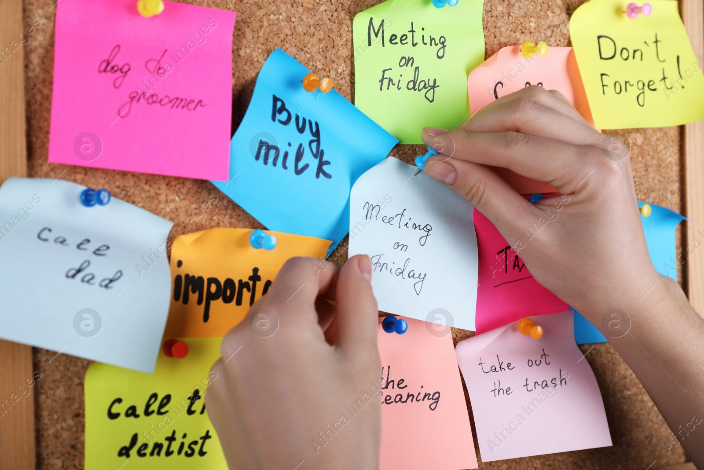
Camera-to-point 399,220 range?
~24.7 cm
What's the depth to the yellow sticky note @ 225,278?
~22.9 cm
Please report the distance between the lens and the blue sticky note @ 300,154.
~23.7 cm
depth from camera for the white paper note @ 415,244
~24.9 cm
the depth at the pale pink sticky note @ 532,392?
~27.0 cm
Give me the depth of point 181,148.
~22.0 cm
